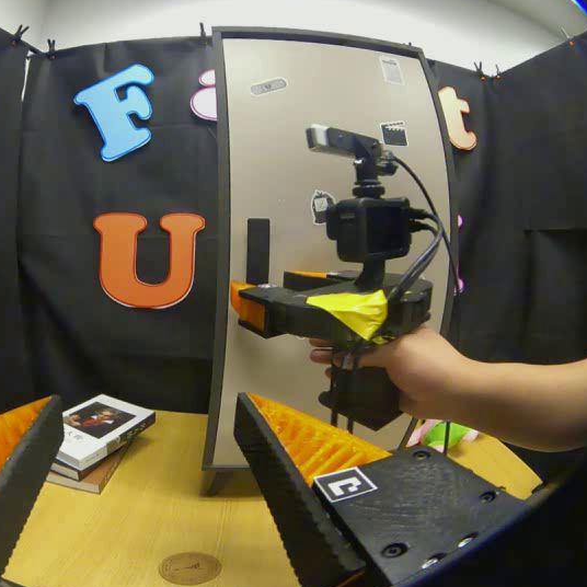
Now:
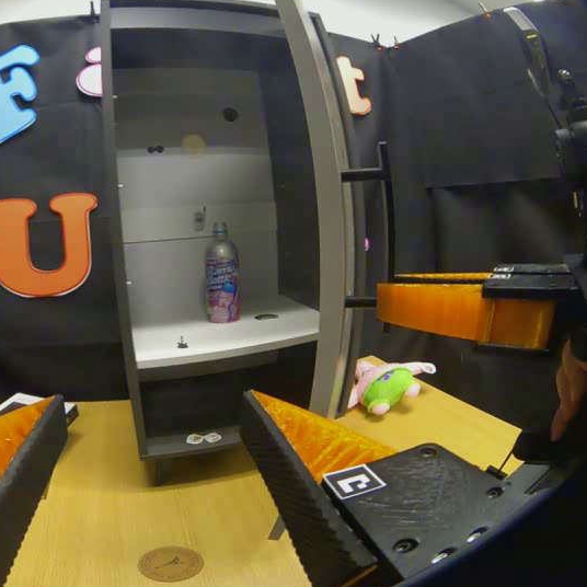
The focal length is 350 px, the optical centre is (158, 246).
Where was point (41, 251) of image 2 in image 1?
[146, 265]
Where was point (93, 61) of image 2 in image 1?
[207, 84]
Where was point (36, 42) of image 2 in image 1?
[151, 62]
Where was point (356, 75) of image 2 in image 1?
[461, 106]
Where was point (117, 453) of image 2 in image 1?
[181, 463]
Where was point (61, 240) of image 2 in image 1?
[168, 256]
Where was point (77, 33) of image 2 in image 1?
[189, 55]
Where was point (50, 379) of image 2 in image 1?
[140, 386]
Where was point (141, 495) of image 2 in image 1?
[191, 504]
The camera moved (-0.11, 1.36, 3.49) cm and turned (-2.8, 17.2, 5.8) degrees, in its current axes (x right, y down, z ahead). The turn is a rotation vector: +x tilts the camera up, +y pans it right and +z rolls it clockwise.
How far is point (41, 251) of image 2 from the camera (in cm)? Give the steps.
Match in image 1: (146, 265)
Lens distortion: small
Corrected for the turn = (146, 265) rotated by (2.8, -17.2, -5.8) degrees = (38, 255)
Shift in y = 255 − 251 = 4 px, too small to triangulate
Estimated depth ≈ 85.8 cm
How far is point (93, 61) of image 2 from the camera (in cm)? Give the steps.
Match in image 1: (207, 84)
Lens distortion: too large to triangulate
Estimated depth ≈ 88.0 cm
